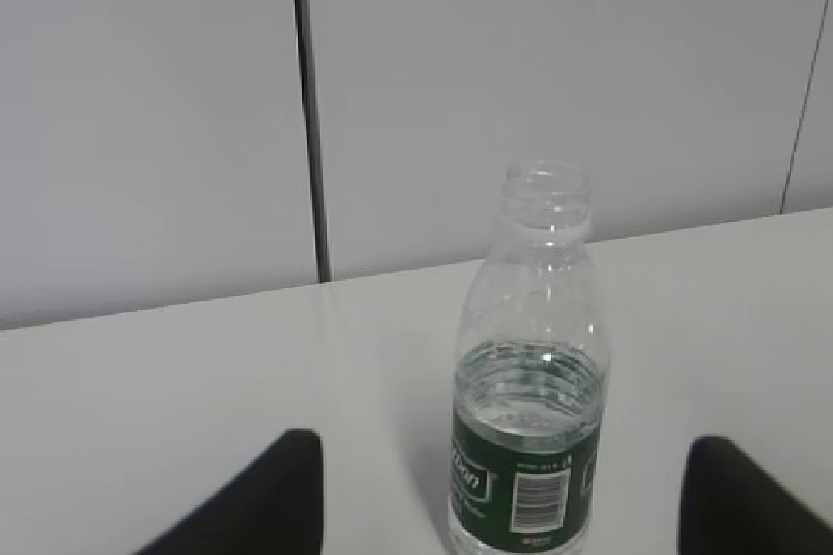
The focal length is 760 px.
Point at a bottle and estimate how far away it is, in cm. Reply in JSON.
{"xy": [528, 385], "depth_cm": 27.1}
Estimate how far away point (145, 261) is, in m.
0.49
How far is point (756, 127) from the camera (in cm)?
62.5
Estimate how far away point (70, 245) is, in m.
0.47
